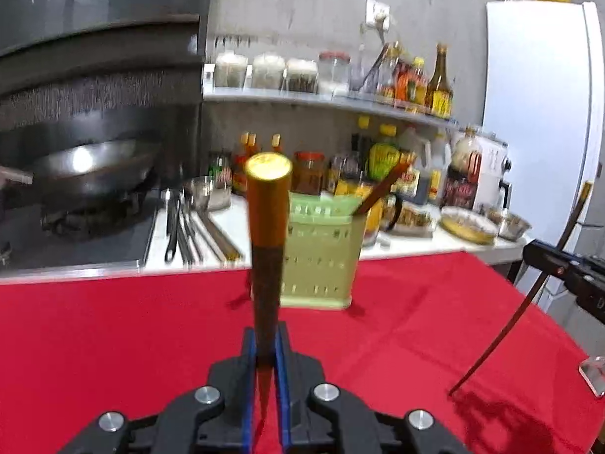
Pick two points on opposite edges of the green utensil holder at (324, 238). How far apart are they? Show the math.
True span ≈ 15.6 cm
Edges: (319, 308), (328, 197)
Span in pixels = √((328 - 319)² + (308 - 197)²) = 111 px
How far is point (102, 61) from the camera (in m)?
0.576
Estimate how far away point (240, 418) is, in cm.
6.9
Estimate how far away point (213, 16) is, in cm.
60.8
